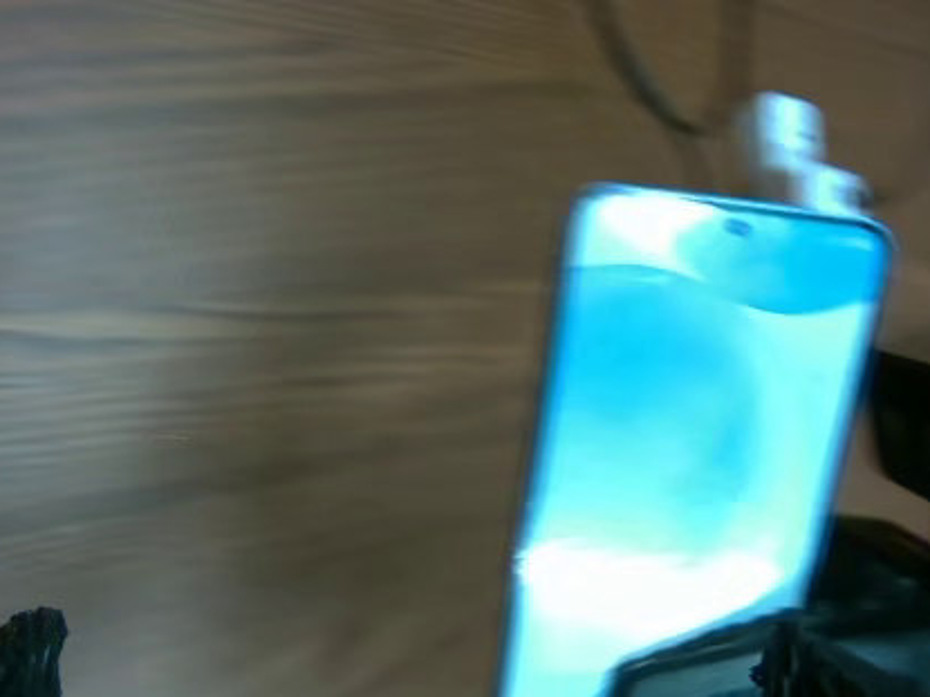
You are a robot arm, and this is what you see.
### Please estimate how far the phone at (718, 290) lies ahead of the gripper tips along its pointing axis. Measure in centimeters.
7.2

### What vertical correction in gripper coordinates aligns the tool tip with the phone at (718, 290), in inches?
1.1 up

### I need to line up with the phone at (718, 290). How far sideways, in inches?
2.4 right

